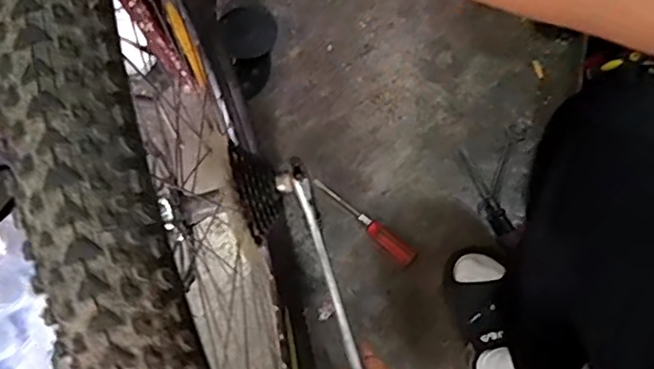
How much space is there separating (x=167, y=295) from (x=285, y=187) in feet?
1.026

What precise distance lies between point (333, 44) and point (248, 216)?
20.87 inches

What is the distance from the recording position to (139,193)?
0.246 m

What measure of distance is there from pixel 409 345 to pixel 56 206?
0.694 metres

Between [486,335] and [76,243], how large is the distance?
625mm

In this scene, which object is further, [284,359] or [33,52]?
[284,359]

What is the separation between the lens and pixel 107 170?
0.778 ft

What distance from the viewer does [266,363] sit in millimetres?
828

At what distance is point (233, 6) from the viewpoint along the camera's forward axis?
0.988m

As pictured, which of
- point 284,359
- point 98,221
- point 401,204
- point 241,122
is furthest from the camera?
point 401,204

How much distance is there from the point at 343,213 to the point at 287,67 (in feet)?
0.905

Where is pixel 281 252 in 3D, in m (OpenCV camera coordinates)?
(-0.066, 0.099, 0.830)

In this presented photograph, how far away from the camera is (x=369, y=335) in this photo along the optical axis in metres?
0.839

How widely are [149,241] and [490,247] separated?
70.0 cm

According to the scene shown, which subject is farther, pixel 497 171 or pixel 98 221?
pixel 497 171

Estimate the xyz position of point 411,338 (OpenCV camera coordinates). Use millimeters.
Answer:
(125, 228, 848)

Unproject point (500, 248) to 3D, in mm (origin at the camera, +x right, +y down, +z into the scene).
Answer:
(260, 95, 857)

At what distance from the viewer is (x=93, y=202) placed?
0.232 meters

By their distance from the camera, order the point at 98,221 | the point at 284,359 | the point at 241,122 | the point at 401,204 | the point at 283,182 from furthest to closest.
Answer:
the point at 401,204 → the point at 241,122 → the point at 284,359 → the point at 283,182 → the point at 98,221

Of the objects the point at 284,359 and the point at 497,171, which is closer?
the point at 284,359

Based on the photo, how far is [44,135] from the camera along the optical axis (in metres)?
0.232

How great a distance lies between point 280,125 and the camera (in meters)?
0.941

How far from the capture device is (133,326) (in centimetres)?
23.5
